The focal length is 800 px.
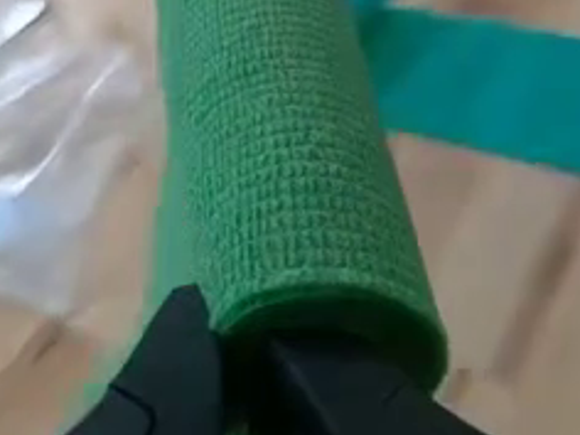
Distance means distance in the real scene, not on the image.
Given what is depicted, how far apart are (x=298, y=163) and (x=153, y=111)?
0.34 metres

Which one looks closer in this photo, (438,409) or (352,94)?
(438,409)

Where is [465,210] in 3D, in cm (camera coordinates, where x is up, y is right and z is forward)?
(0.4, 7.4, 36.7)

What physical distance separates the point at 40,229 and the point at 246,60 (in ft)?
0.91

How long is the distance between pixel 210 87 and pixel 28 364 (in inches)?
9.28

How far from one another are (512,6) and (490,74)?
0.227ft

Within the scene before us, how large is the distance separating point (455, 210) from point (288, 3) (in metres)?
0.25

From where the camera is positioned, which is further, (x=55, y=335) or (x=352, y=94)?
(x=55, y=335)

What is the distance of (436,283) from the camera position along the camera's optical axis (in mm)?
339

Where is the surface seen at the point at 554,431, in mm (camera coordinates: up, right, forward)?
(-72, 88, 293)

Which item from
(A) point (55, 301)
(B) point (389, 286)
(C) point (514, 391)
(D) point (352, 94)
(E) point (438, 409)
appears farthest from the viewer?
(A) point (55, 301)

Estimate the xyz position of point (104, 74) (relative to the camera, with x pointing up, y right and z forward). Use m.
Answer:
(0.084, -0.110, 0.456)

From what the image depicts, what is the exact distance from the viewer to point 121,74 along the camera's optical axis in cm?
45.5

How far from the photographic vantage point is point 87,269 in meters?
0.35

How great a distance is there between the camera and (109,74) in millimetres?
456

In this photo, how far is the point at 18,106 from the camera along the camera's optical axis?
0.44 meters

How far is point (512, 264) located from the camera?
1.130 feet

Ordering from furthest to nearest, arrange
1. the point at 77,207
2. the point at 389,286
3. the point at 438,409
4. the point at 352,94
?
the point at 77,207
the point at 352,94
the point at 389,286
the point at 438,409

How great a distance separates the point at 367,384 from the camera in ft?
0.25

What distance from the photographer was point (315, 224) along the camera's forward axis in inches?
3.88

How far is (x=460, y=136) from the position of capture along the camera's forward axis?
0.40m

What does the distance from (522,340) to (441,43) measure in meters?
0.19

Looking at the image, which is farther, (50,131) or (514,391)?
(50,131)
